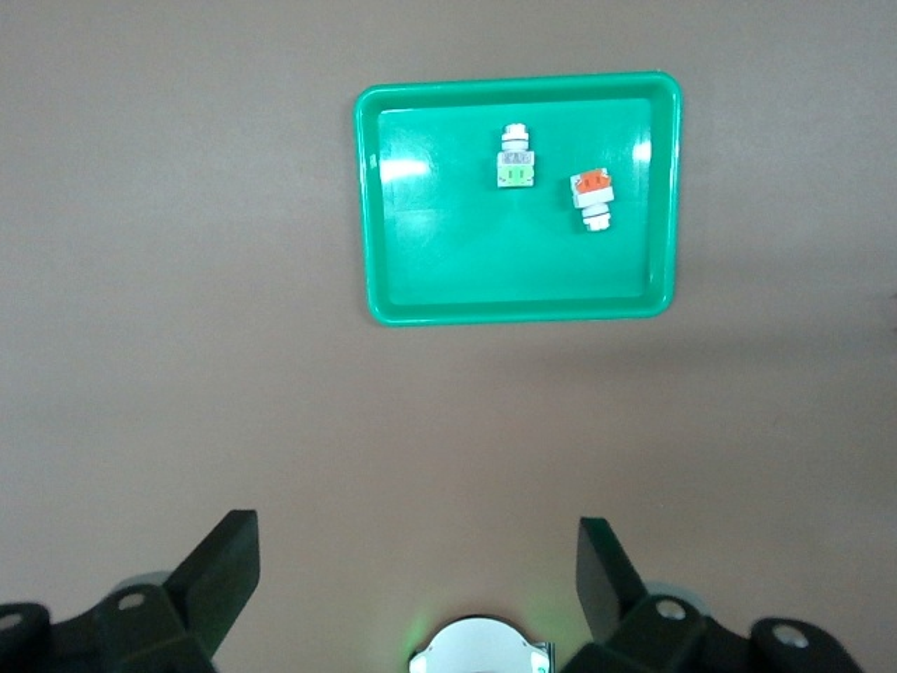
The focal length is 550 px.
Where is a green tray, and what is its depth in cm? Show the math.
Location: (367, 211)
Endpoints: (362, 208), (679, 193)
Span in pixels = sqrt((679 - 362)**2 + (208 - 193)**2) = 317 px
Actual span ~ 33.7 cm
Depth = focal length * actual span / span in pixels = 550 * 33.7 / 317 = 58.5 cm
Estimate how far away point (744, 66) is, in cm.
56.3
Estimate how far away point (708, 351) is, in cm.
63.3
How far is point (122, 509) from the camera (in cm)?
69.5
